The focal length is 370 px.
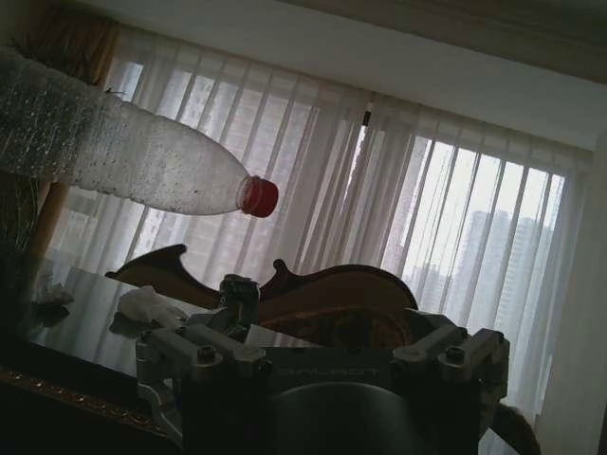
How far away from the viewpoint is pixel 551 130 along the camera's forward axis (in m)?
2.298

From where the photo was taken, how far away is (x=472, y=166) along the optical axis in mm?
2651

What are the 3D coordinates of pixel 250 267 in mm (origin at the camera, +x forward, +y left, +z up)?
(2580, 341, -267)

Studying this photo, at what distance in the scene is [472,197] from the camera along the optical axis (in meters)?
2.616

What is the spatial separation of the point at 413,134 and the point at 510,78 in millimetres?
837

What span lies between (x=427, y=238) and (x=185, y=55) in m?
2.247

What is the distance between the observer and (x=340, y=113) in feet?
8.908

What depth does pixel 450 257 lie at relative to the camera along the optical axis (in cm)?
257.3

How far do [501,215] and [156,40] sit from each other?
285.0 centimetres

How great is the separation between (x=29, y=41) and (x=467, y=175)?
3.238 metres

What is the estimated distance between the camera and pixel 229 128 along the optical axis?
2707mm

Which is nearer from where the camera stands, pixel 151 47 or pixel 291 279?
pixel 291 279

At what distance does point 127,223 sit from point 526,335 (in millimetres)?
2869

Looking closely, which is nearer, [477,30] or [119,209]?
[477,30]

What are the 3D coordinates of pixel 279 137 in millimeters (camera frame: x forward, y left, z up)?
(2694, 150, 666)

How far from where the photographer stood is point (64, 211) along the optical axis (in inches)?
105.71

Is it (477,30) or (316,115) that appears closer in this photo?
(477,30)

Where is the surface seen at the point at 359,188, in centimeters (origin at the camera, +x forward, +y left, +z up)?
(265.3, -42.9, 29.5)

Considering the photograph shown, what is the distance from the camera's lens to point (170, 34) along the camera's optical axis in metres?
2.628

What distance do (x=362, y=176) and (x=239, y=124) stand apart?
3.201ft

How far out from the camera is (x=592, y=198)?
6.654 ft
